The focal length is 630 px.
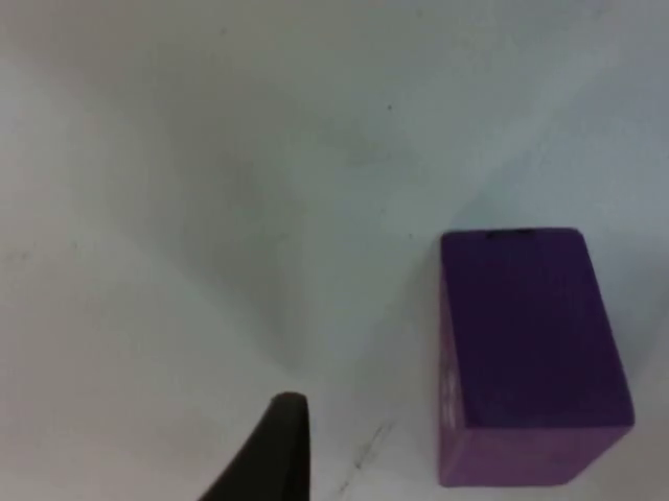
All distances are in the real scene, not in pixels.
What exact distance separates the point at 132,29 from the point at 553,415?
0.113 metres

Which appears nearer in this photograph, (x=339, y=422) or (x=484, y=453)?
(x=484, y=453)

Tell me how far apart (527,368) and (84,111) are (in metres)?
0.105

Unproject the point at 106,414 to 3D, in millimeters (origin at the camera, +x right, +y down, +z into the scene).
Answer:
(-54, 35, 153)

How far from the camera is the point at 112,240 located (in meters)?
0.143

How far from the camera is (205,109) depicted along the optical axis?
0.137 m

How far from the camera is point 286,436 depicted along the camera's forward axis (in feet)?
0.318

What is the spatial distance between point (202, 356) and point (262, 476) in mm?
67

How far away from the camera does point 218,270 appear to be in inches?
5.67

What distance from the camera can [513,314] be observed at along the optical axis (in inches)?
4.97

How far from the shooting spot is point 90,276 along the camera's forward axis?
14.5 centimetres

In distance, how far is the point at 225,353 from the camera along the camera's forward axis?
14.8 cm

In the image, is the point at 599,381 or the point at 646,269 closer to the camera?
the point at 599,381

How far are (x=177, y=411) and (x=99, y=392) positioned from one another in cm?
1.9

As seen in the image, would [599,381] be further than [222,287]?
No

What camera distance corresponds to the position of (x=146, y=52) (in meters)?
0.134

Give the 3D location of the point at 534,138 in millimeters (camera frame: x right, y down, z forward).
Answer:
(43, -28, 136)

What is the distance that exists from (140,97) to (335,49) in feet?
0.139

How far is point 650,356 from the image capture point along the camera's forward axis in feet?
0.477

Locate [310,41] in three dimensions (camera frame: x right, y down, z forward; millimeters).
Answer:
(-5, -47, 133)
